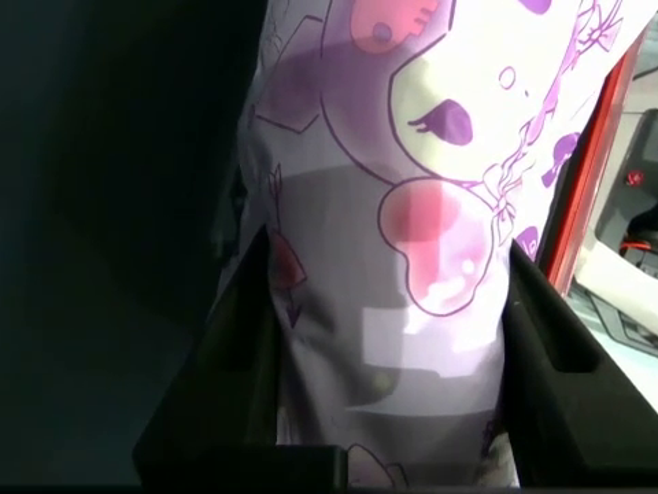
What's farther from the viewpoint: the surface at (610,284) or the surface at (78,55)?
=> surface at (610,284)
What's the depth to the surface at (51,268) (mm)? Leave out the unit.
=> 227
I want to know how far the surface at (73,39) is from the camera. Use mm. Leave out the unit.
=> 220
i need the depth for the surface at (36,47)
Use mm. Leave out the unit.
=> 221
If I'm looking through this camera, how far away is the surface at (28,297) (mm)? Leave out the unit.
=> 229
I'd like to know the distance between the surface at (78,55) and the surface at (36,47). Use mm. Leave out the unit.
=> 20
